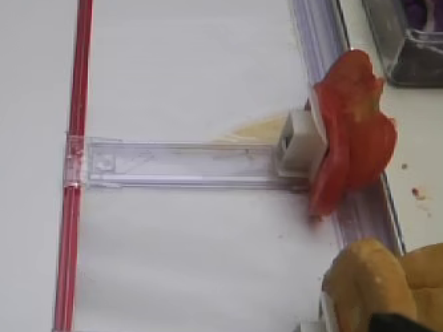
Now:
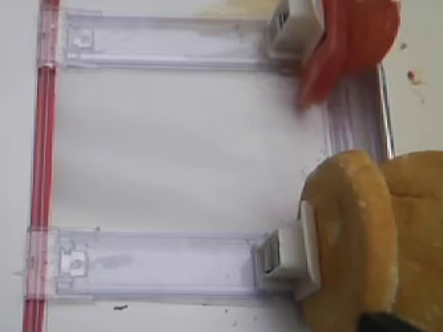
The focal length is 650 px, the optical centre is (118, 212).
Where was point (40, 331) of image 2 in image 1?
out of view
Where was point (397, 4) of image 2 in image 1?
[392, 120]
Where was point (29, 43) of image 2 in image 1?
[56, 168]
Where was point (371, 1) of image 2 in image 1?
[369, 121]
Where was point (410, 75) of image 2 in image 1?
[414, 191]
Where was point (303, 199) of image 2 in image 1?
[323, 294]
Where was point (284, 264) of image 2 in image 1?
out of view
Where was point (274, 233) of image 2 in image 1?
[296, 330]
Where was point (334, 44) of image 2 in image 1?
[337, 156]
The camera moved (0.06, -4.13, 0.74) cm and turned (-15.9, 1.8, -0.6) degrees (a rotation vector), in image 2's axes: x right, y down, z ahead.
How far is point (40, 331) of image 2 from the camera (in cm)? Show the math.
In image 1: out of view, so can't triangulate
Depth by eye ≈ 33.1 cm
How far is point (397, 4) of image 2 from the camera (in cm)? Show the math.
In image 1: (392, 120)
Lens distortion: small
Without the rotation = (392, 120) rotated by (15.9, -1.8, 0.6) degrees = (391, -71)
Parallax in y = -71 − 4 = -75 px
Pixels from centre = -71 − 212 = -283 px
Depth = (focal length × move down − pixels from centre × move ahead) / parallax = (650 × (-4.13) − (-283) × 0.74) / (-75) = (-2684.5 − (-209.42)) / (-75) = -2475.08 / (-75) = 33.0 cm
